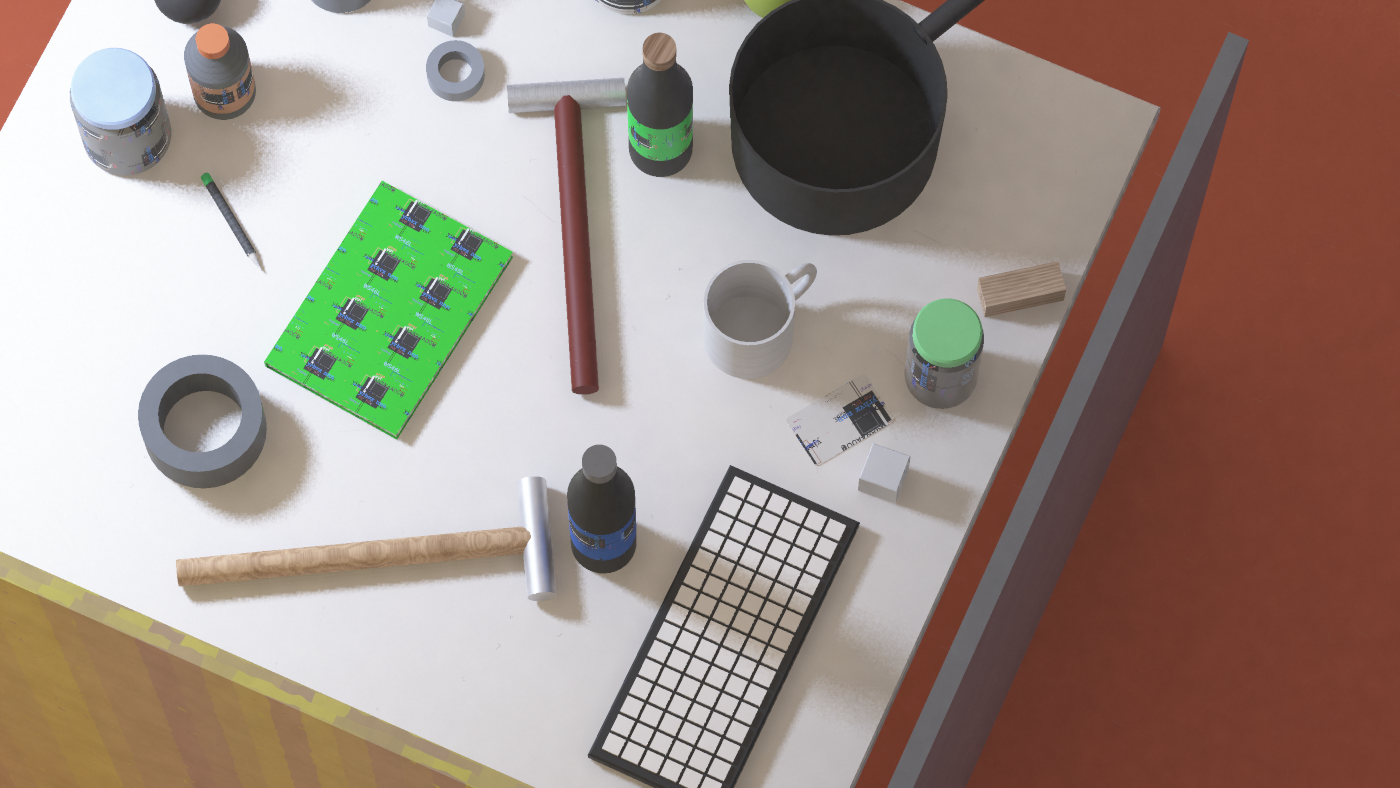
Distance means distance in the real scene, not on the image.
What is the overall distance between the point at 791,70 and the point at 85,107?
2.173ft

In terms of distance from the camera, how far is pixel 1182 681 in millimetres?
4806

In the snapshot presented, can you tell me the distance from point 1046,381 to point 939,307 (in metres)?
0.774

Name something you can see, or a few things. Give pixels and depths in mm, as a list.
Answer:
- jar [944, 353]: 4144 mm

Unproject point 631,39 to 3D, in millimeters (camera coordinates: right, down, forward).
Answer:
(-65, -335, 4379)

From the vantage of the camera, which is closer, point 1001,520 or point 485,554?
point 485,554

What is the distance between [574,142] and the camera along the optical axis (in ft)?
14.166

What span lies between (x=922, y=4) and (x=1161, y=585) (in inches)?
27.71

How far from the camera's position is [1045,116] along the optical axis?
14.286 ft

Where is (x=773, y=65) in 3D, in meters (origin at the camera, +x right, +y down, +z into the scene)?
(0.069, -0.309, 4.367)

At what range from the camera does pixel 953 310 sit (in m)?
4.158

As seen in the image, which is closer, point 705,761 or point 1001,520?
point 705,761

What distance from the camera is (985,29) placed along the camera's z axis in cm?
505.0

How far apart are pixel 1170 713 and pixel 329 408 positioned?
103.6 centimetres

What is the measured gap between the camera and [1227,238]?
4.970m

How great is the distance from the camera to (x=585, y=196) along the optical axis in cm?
430.8

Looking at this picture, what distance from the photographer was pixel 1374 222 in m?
4.976
